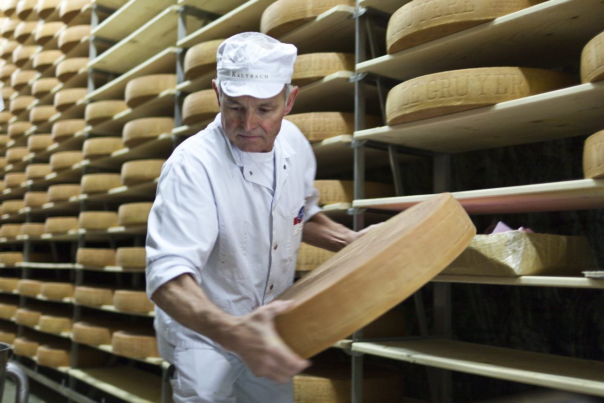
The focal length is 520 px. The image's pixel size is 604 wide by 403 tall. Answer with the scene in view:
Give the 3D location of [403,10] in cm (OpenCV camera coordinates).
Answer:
(36, -67, 183)

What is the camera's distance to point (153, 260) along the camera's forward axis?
1.13 m

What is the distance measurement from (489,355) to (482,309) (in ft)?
1.74

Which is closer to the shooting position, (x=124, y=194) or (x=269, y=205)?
(x=269, y=205)

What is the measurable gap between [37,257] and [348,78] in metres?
4.43

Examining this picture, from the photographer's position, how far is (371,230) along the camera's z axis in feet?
5.10

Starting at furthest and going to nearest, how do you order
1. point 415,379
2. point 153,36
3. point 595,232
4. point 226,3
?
point 153,36 → point 226,3 → point 415,379 → point 595,232

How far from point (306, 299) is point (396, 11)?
1.38m

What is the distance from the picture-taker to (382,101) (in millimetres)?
2162

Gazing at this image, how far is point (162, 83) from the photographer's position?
3.37 m

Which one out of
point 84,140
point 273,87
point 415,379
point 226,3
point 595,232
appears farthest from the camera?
point 84,140

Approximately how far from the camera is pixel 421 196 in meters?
1.79

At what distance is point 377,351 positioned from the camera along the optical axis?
6.18ft

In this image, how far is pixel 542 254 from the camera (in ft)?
5.10

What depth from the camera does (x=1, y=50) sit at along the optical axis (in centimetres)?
611

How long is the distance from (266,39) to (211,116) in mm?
1487

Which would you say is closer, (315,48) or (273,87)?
(273,87)

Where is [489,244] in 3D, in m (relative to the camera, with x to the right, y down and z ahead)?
(0.56, 0.13, 1.57)

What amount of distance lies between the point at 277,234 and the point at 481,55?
1.08 meters

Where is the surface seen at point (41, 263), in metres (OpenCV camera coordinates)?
(-2.51, 0.59, 5.02)

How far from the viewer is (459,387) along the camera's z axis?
2332 millimetres

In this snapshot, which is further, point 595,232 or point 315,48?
point 315,48

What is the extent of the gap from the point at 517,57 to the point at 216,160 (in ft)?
4.11
